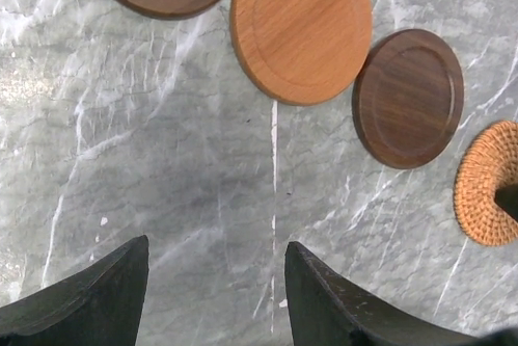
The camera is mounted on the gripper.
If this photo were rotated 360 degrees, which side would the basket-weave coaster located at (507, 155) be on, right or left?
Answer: right
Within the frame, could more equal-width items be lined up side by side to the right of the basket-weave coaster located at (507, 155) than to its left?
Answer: no
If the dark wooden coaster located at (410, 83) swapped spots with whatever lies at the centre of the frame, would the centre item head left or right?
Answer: right
